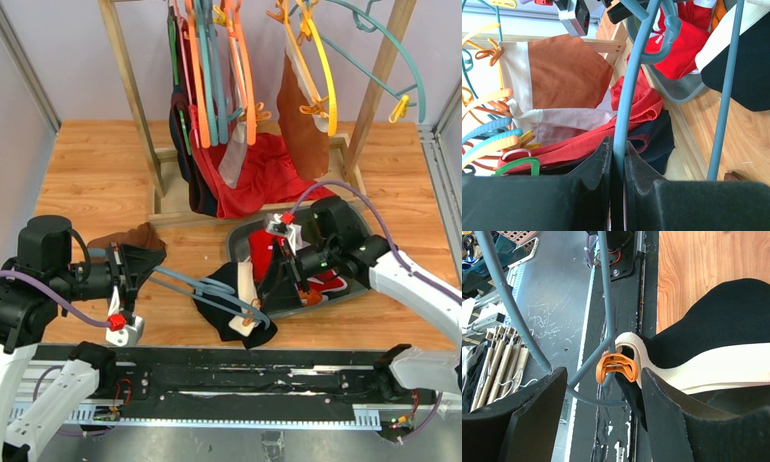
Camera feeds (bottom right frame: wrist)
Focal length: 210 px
forward reach from the fingertips to the orange clip located at (617, 368)	22 mm.
the orange clip located at (617, 368) lateral position vs fingertips	10 mm to the right.
